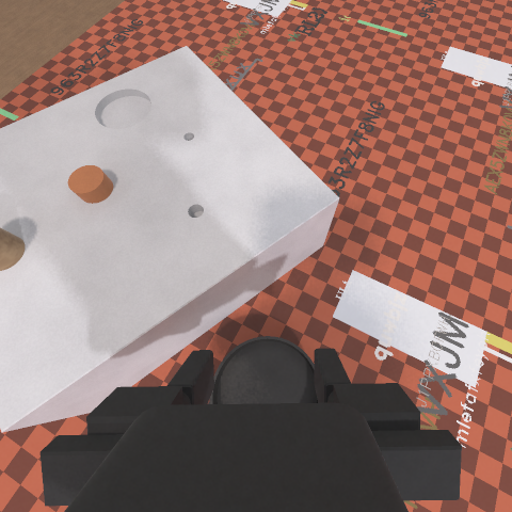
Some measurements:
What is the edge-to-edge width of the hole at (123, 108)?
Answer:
About 1.2 inches.
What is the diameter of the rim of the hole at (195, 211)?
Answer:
About 0.3 inches.
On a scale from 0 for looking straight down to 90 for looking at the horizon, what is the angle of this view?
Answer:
About 23°.
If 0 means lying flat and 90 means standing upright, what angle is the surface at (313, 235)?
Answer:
About 90°.
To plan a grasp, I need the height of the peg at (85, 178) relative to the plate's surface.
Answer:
About 0.3 inches.
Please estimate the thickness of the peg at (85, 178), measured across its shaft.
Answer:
About 0.6 inches.
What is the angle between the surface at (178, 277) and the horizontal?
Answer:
About 0°.
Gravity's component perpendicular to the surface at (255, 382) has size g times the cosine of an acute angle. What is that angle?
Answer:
About 0°.
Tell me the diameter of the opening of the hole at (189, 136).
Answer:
About 0.2 inches.
